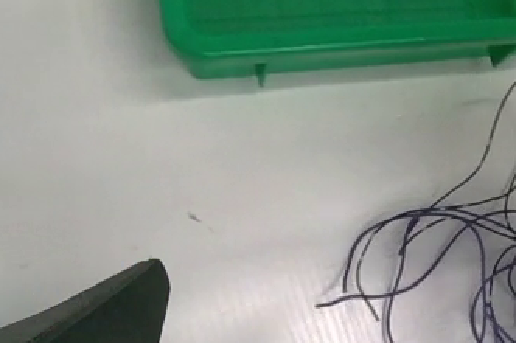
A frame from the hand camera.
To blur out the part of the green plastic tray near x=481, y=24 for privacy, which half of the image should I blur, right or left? right
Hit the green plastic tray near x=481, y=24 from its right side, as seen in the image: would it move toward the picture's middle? yes
